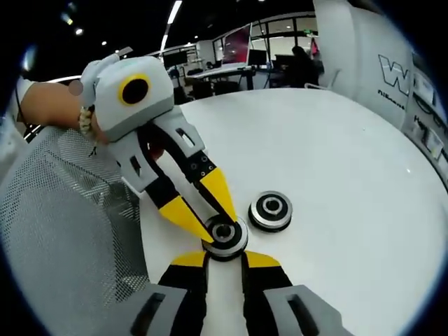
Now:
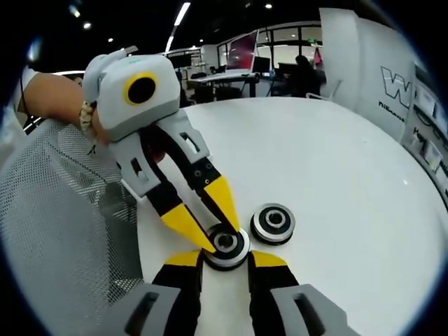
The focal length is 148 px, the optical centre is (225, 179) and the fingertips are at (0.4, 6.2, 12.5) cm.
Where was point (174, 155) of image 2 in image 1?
[172, 151]
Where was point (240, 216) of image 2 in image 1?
[237, 206]
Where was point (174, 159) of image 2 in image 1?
[172, 154]
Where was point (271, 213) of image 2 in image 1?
[269, 201]
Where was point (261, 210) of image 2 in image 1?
[258, 198]
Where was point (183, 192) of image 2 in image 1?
[181, 185]
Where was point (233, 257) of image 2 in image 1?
[231, 246]
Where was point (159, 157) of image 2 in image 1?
[158, 154]
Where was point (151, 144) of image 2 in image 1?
[150, 142]
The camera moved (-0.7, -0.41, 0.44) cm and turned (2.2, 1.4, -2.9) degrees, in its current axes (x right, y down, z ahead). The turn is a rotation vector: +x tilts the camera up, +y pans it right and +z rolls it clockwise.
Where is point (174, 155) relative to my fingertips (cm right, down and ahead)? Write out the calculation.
Same point in image 1: (172, 151)
Lens distortion: small
Corrected for the turn = (172, 151) rotated by (-2.2, -1.4, 2.9) degrees = (170, 154)
Disparity in x = 170 - 174 = -4 px, too small to triangulate
Depth ~ 13.2 cm
Right of the camera ~ -4.8 cm
Down from the camera ~ -2.2 cm
Offset = (right, down, depth) - fingertips = (-4.8, -2.2, 13.2) - (0.4, 6.2, 12.5) = (-5.2, -8.4, 0.7) cm
Would closing now pinch that exact spot? no
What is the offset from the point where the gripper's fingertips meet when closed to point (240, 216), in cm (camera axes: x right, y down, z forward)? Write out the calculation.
Same point in image 1: (237, 206)
Lens distortion: small
Corrected for the turn = (237, 206) rotated by (-2.2, -1.4, 2.9) degrees = (232, 212)
Disparity in x = 232 - 240 = -8 px, too small to triangulate
Depth ~ 15.7 cm
Right of the camera ~ 1.6 cm
Down from the camera ~ 4.1 cm
Offset = (right, down, depth) - fingertips = (1.6, 4.1, 15.7) - (0.4, 6.2, 12.5) = (1.2, -2.1, 3.2) cm
Would closing now pinch that exact spot? no
